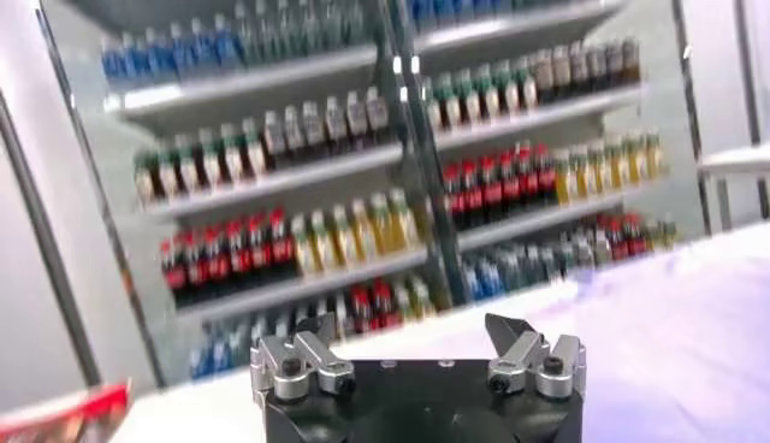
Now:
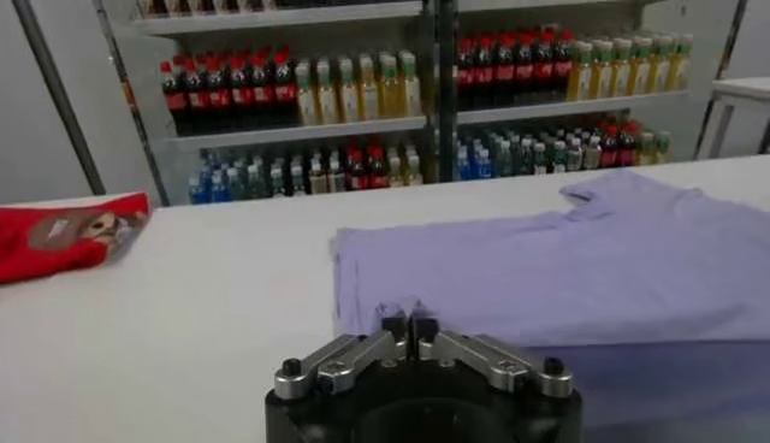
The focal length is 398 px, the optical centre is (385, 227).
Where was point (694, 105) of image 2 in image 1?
[685, 187]
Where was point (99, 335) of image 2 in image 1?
out of view
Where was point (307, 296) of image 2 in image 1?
out of view
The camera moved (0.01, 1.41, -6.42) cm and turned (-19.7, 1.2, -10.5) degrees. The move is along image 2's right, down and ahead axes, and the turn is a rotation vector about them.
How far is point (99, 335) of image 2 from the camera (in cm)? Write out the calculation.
In image 1: out of view, so can't triangulate
Estimated depth ≈ 39.0 cm
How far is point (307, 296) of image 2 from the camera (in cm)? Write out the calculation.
In image 1: out of view, so can't triangulate
Estimated depth ≈ 42.5 cm
